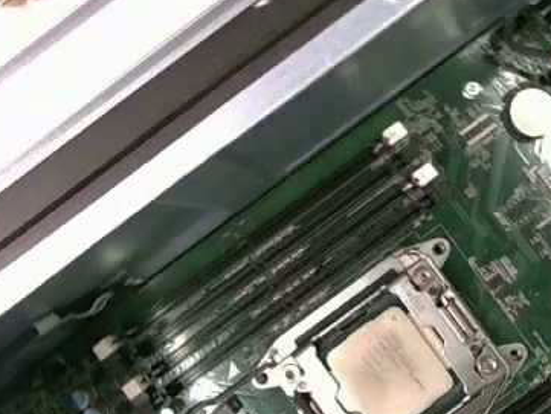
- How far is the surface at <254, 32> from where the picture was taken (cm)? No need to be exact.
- It's roughly 11 cm from the lens.
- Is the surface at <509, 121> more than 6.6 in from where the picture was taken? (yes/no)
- yes
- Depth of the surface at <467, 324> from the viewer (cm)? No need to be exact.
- Maybe 24 cm.
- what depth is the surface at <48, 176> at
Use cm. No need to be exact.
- Close to 12 cm.
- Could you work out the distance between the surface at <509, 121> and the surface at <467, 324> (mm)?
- About 88 mm apart.
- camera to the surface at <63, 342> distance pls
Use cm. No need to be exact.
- Roughly 27 cm.
